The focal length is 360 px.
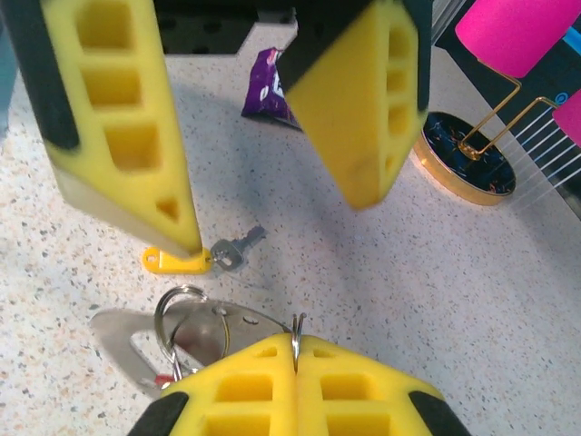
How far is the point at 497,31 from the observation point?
30.5 centimetres

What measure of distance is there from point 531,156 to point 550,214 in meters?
0.139

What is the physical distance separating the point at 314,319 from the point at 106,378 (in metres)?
0.141

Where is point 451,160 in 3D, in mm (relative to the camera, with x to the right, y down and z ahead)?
(200, -77, 444)

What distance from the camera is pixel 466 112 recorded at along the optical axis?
1.974ft

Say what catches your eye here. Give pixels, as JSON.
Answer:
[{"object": "keyring", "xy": [182, 328]}, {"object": "orange-yellow-headed key", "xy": [177, 260]}]

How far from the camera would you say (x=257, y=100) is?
379mm

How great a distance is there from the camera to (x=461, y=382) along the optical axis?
0.936ft

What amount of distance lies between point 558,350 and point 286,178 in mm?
320

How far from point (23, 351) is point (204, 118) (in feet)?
0.797

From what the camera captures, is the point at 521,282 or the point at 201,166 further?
the point at 521,282

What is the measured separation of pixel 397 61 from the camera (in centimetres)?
11.3

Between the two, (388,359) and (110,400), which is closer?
(110,400)

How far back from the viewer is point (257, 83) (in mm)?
398

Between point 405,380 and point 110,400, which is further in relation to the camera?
point 110,400

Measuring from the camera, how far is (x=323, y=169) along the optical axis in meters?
0.374

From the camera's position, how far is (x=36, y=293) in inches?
8.22

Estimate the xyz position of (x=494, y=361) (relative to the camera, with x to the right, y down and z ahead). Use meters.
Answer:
(0.179, 0.124, 0.311)
